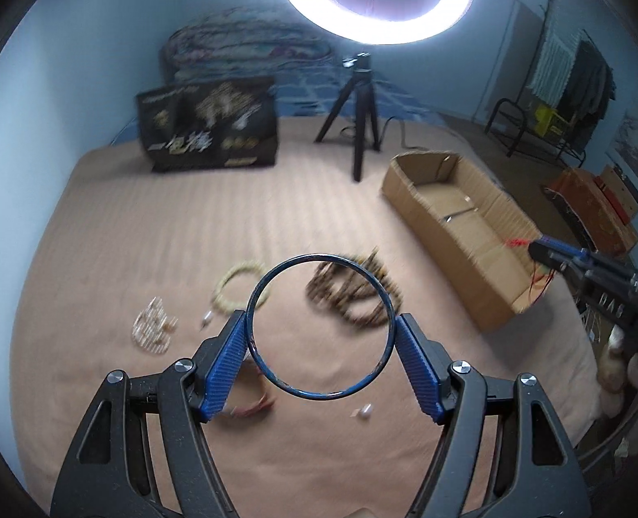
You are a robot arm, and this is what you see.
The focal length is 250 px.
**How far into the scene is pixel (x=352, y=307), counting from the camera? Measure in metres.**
0.257 m

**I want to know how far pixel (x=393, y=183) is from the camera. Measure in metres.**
0.318 m

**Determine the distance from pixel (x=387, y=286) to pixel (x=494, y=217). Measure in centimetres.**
24.2 cm

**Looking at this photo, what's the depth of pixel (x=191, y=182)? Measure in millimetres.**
348 mm

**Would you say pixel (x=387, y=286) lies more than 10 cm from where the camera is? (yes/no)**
yes

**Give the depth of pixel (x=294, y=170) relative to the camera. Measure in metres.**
0.382 m

